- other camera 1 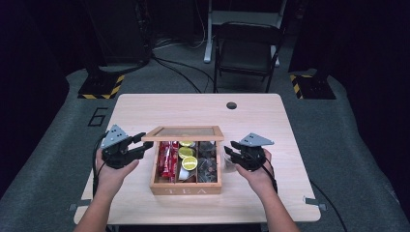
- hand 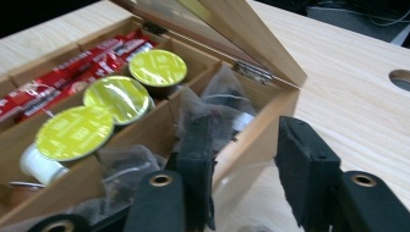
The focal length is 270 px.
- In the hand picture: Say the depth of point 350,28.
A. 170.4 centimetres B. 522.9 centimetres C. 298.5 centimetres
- A
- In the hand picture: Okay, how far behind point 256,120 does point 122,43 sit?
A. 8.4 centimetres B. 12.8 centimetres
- A
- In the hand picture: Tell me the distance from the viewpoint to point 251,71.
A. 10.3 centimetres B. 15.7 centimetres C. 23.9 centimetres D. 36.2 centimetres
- C
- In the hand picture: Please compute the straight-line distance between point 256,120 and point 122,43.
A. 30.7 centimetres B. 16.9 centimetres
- B
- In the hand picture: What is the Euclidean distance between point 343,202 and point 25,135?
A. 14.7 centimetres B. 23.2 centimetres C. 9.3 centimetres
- B
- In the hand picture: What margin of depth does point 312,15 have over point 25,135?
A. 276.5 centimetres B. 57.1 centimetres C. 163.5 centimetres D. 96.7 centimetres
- C
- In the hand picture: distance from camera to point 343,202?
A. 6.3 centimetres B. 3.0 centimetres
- A
